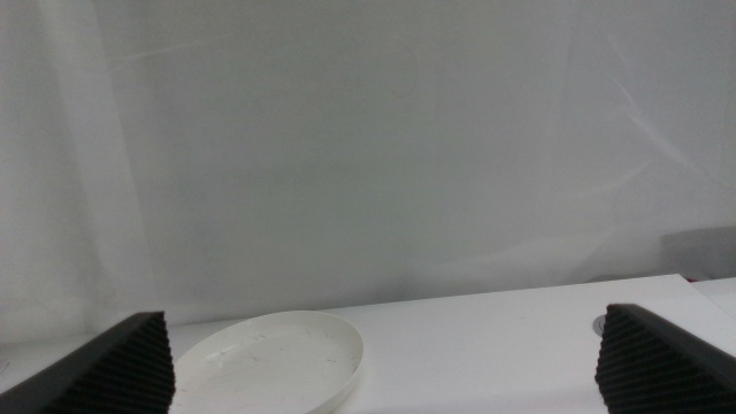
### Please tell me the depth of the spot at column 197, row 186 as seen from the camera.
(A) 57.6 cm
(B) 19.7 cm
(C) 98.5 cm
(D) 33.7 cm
(A) 57.6 cm

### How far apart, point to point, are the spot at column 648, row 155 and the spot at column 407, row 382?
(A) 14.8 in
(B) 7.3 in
(A) 14.8 in

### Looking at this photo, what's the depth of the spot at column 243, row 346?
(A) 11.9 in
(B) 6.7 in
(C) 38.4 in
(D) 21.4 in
(D) 21.4 in

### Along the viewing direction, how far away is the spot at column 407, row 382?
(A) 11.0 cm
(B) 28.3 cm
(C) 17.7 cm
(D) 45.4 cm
(D) 45.4 cm

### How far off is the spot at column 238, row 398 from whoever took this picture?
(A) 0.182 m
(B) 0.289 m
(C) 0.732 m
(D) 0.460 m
(D) 0.460 m

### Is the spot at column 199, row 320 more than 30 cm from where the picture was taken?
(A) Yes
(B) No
(A) Yes

